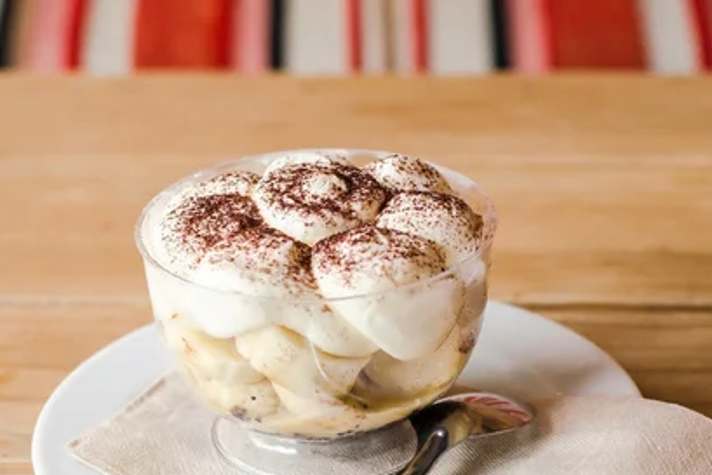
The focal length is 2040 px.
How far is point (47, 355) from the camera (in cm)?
65.7
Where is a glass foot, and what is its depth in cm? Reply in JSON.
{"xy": [315, 454], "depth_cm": 57.2}
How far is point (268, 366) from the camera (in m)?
0.54
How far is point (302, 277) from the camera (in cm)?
53.7
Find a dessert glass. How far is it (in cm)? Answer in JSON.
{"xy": [317, 352], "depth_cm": 53.5}
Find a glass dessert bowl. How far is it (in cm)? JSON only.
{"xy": [317, 303], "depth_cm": 52.7}
